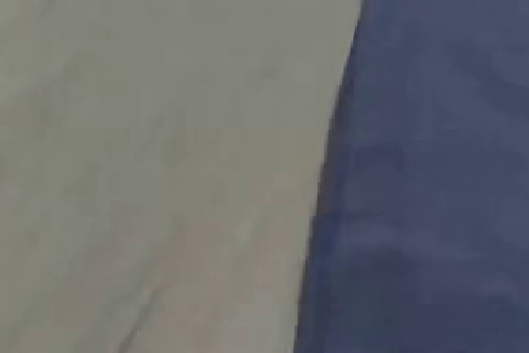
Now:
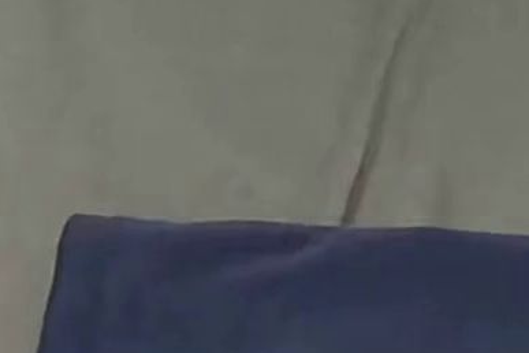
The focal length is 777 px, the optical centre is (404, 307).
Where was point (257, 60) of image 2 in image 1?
out of view
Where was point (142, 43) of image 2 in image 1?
out of view
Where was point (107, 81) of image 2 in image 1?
out of view
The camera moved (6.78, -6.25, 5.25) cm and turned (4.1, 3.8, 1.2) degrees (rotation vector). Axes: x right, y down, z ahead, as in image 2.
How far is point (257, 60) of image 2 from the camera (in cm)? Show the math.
In image 1: out of view, so can't triangulate
Depth by eye ~ 30.5 cm
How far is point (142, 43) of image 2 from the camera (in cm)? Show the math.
In image 1: out of view, so can't triangulate
Depth by eye ~ 31.3 cm
